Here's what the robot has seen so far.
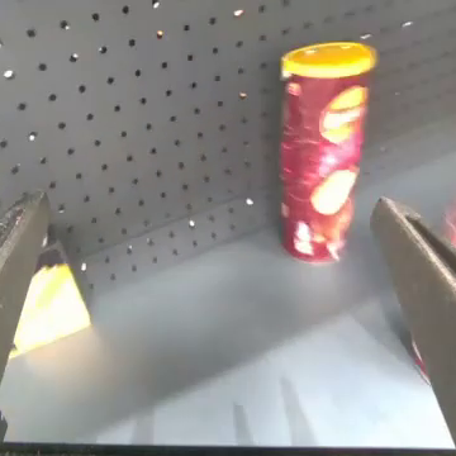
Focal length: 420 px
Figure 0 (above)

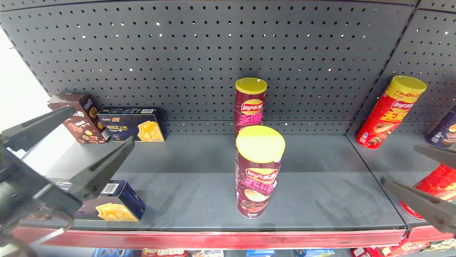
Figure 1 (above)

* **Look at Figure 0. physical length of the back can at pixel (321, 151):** 0.211 m
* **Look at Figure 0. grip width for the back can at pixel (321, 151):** 0.077 m
